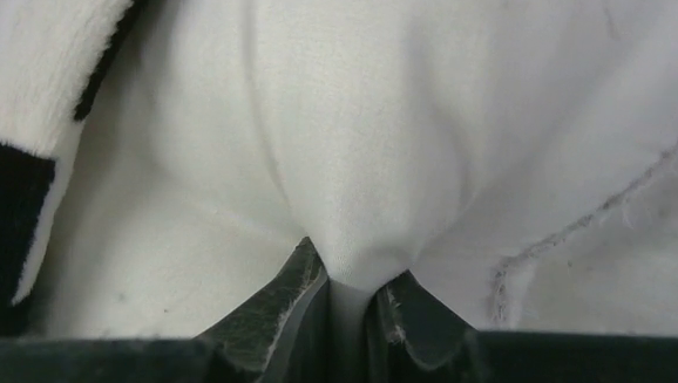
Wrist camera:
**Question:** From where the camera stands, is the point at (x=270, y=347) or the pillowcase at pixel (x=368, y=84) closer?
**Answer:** the point at (x=270, y=347)

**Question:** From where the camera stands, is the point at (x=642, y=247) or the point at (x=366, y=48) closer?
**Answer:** the point at (x=366, y=48)

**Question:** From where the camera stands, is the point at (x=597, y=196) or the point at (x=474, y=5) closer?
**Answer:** the point at (x=474, y=5)

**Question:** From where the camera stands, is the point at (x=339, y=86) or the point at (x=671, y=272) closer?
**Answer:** the point at (x=339, y=86)

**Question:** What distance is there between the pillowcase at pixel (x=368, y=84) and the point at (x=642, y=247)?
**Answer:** approx 15.0 cm

